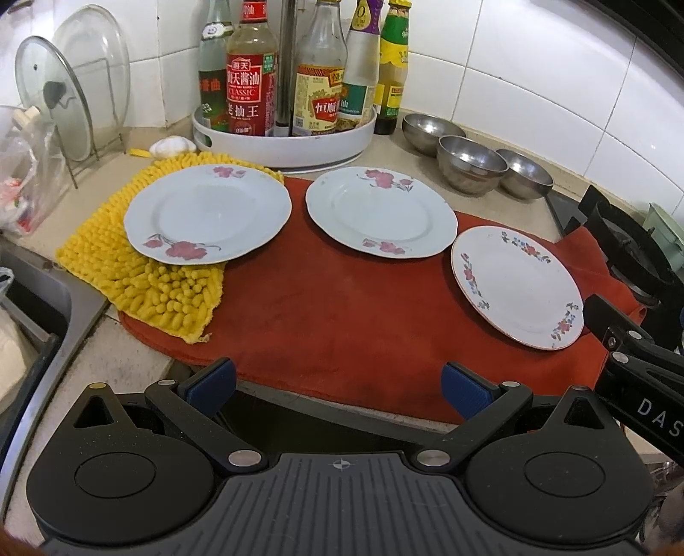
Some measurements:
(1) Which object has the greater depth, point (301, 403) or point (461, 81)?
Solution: point (461, 81)
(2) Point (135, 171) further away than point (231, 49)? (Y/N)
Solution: Y.
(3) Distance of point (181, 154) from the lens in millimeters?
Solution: 361
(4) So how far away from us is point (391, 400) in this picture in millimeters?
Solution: 217
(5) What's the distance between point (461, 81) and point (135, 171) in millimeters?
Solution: 586
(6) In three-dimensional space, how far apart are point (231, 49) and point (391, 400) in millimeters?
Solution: 392
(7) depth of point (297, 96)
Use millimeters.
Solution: 321
